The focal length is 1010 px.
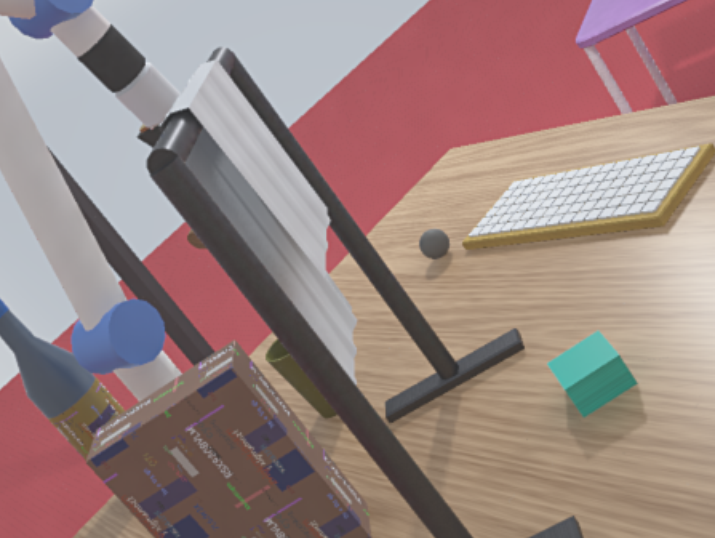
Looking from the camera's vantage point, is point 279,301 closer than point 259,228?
Yes

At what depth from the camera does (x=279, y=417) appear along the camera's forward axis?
0.870 meters

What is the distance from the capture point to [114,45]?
1.189 meters

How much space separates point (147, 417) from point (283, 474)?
0.127 meters

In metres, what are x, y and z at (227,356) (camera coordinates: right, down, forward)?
(-0.110, 0.074, 0.861)

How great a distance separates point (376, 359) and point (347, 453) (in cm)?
16.5

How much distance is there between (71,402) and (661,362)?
27.59 inches

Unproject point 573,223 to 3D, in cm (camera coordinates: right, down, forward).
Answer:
(24.2, -5.1, 114.0)

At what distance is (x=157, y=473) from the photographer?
0.867 metres

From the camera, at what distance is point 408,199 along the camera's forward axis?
1572 millimetres

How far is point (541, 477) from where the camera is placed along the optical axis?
0.837 metres

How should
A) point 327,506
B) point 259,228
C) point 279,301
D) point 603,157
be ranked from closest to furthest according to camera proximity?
point 279,301
point 259,228
point 327,506
point 603,157

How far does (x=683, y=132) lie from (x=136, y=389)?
70.3cm

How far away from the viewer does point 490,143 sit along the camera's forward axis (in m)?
1.558

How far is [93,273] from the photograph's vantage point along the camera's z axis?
111.6cm

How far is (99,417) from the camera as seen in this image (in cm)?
123.2
